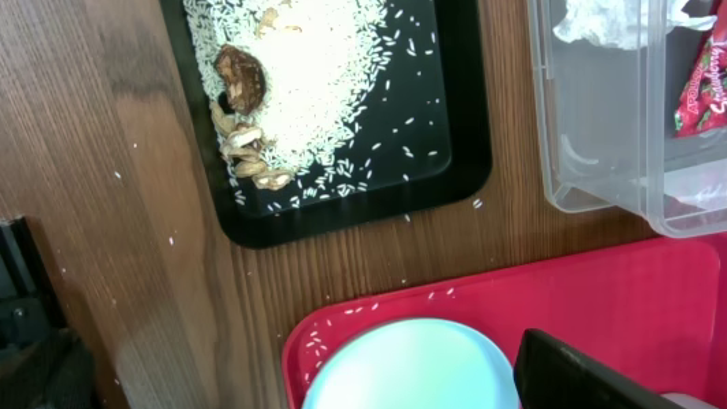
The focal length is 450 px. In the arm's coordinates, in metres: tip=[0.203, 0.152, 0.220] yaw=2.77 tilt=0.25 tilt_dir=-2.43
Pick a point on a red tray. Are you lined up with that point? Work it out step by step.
Red tray: at (636, 301)
Spot straight below the gripper: (265, 167)
Gap right in the image ≈ 0.333 m
Gap up in the image ≈ -0.128 m
Image right, in the arm's axes = (cos(yaw), sin(yaw)) = (cos(2.77), sin(2.77)) = (-0.932, 0.363)
Image up, in the arm's axes = (-sin(yaw), cos(yaw)) = (-0.363, -0.932)
Move = gap right · image right + gap up · image up = 0.333 · (-0.932, 0.363) + (-0.128) · (-0.363, -0.932) = (-0.264, 0.240) m
New position = tip + move = (0.203, 0.152) + (-0.264, 0.240) = (-0.061, 0.392) m
Distance to move = √((-0.264)² + 0.240²) = 0.357 m
Lined up (within 0.02 m)? 0.357 ≥ 0.02, so no
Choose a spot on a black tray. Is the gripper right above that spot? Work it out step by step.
Black tray: at (447, 175)
Spot straight below the gripper: (265, 167)
Gap right in the image ≈ 0.138 m
Gap up in the image ≈ -0.008 m
Image right, in the arm's axes = (cos(yaw), sin(yaw)) = (cos(2.77), sin(2.77)) = (-0.932, 0.363)
Image up, in the arm's axes = (-sin(yaw), cos(yaw)) = (-0.363, -0.932)
Move = gap right · image right + gap up · image up = 0.138 · (-0.932, 0.363) + (-0.008) · (-0.363, -0.932) = (-0.126, 0.058) m
New position = tip + move = (0.203, 0.152) + (-0.126, 0.058) = (0.077, 0.210) m
Distance to move = √((-0.126)² + 0.058²) = 0.139 m
Lined up (within 0.02 m)? 0.139 ≥ 0.02, so no
